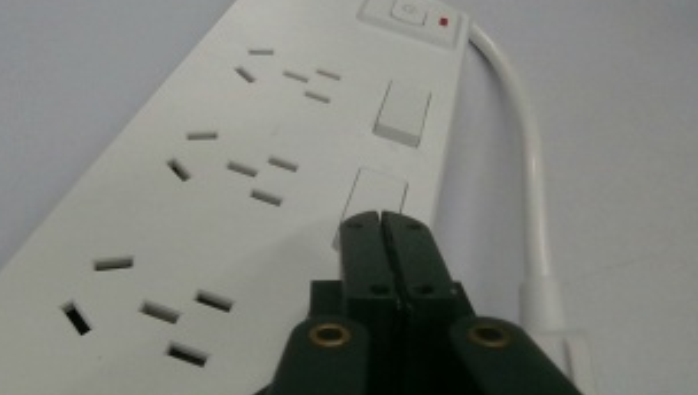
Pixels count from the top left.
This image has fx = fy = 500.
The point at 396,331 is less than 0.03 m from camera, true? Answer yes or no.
No.
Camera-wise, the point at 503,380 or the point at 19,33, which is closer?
It looks like the point at 503,380 is nearer.
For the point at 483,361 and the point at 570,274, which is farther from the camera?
The point at 570,274, I'd say.
